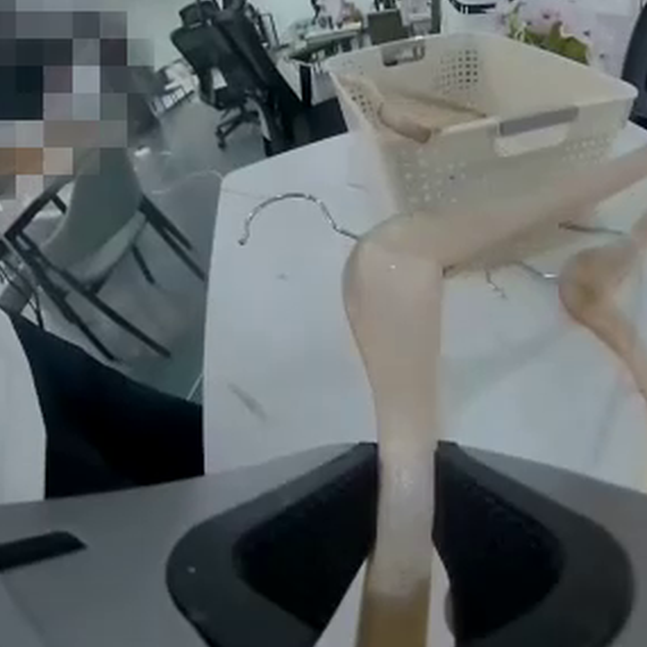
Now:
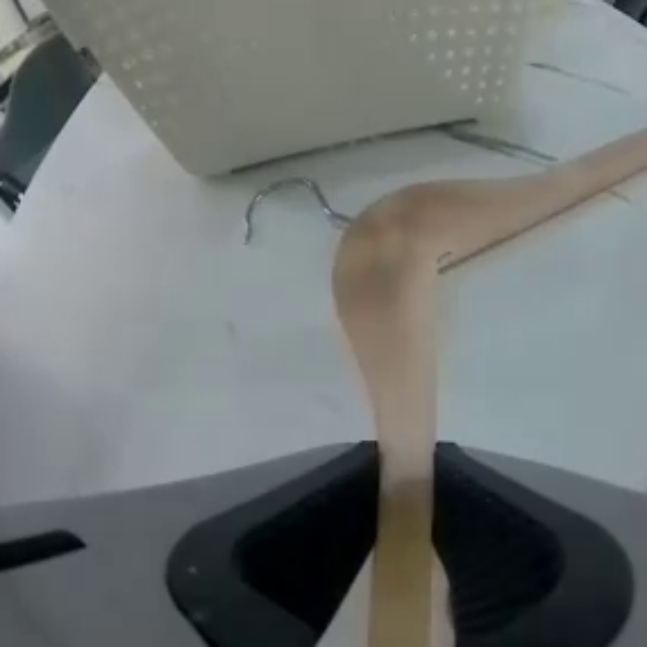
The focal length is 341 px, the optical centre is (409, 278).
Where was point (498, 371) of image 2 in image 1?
[638, 333]
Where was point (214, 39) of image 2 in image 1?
[480, 187]
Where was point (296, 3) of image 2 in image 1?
[521, 171]
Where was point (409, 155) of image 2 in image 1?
[549, 240]
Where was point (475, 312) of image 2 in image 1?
[618, 311]
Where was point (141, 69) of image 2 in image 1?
[435, 199]
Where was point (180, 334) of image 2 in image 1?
[470, 351]
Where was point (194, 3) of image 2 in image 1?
[480, 169]
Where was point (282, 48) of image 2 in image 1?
[507, 191]
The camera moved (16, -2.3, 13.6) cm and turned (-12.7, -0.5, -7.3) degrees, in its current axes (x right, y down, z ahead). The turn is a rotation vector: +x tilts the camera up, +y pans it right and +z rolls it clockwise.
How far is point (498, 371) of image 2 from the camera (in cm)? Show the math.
Same point in image 1: (638, 333)
Lens distortion: too large to triangulate
Depth ~ 13.0 cm
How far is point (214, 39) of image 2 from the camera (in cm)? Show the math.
Same point in image 1: (480, 187)
Lens distortion: too large to triangulate
Depth ~ 12.0 cm
